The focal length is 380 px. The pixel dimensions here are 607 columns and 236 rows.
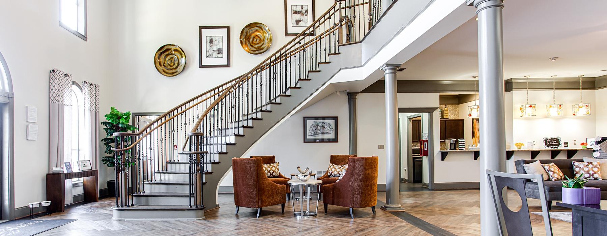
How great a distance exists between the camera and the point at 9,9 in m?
6.12

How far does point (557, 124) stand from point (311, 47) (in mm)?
6580

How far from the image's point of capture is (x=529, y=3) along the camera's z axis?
13.3ft

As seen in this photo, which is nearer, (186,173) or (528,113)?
(186,173)

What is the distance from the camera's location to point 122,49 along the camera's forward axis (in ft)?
30.5

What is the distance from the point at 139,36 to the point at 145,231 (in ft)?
19.3

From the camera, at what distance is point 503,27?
499 centimetres

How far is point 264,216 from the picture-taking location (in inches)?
237

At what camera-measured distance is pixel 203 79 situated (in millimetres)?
9258

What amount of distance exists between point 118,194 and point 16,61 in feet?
10.9

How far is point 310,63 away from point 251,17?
2.15 metres

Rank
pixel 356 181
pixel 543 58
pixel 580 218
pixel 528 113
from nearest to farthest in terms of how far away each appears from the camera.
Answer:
pixel 580 218
pixel 356 181
pixel 543 58
pixel 528 113

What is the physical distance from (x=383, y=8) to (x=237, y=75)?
4.49 metres

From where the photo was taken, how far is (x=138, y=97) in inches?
363

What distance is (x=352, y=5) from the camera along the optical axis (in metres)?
6.61

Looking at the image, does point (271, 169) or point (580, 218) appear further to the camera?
point (271, 169)

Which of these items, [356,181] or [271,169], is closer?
[356,181]

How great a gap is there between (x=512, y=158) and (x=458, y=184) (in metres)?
1.43

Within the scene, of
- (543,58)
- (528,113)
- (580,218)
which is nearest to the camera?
(580,218)

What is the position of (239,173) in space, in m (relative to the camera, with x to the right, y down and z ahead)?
(-1.00, 0.87, 5.98)

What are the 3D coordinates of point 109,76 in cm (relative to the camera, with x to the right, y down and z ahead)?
(-467, -99, 923)

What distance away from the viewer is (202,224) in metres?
5.39

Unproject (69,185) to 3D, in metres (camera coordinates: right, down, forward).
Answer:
(-4.42, 1.29, 7.27)
